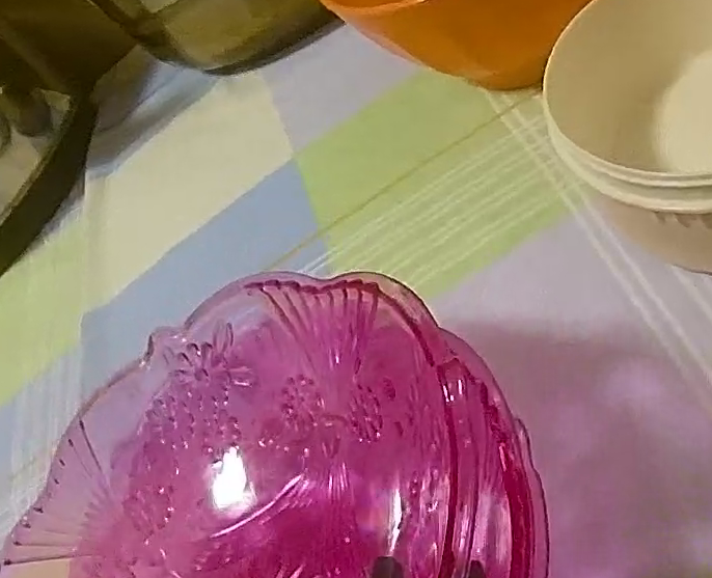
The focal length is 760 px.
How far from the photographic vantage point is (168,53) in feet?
1.639

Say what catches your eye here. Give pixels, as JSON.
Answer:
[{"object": "clear pink patterned plate", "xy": [240, 486]}]

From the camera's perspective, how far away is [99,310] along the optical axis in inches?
17.29

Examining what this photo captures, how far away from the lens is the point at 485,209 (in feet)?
0.983

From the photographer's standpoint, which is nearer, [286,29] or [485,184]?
[485,184]

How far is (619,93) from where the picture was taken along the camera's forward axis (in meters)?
0.268

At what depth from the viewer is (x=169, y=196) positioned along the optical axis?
0.467 meters

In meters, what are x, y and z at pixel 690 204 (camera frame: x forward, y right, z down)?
(0.199, 0.091, -0.025)

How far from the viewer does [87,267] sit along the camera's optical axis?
0.480 meters

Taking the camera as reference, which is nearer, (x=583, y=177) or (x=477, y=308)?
(x=583, y=177)

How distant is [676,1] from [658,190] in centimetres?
10.6

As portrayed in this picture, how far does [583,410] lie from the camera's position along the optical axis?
0.225 m

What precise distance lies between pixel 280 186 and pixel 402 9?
5.55 inches

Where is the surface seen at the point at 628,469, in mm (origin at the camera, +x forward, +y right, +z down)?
(205, 77, 50)

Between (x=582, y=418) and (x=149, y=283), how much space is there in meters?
0.272

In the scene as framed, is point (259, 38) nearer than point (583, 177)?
No

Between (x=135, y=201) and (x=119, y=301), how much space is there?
8.9cm

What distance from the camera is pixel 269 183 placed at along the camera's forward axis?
1.342 feet
